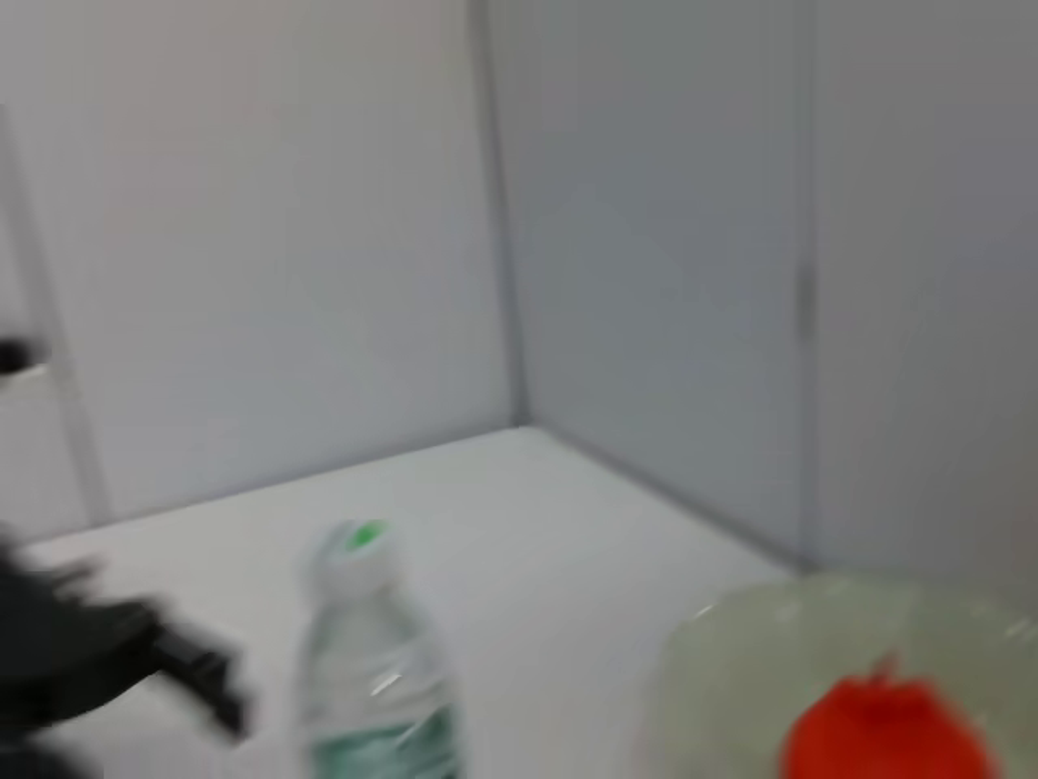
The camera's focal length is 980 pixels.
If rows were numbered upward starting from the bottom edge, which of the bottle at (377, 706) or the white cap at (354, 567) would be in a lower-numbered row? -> The bottle.
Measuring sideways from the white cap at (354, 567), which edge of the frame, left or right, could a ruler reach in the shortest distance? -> Left.
